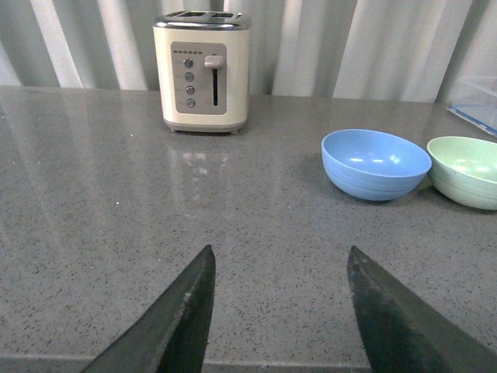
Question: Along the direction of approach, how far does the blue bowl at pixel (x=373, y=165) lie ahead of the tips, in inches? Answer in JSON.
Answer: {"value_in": 12.8}

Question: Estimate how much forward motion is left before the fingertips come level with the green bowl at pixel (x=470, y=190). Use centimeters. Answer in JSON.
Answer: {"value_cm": 23.1}

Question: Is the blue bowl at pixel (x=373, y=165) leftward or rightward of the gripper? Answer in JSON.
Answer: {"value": "right"}

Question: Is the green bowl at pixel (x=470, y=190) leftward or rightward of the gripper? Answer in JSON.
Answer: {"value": "right"}

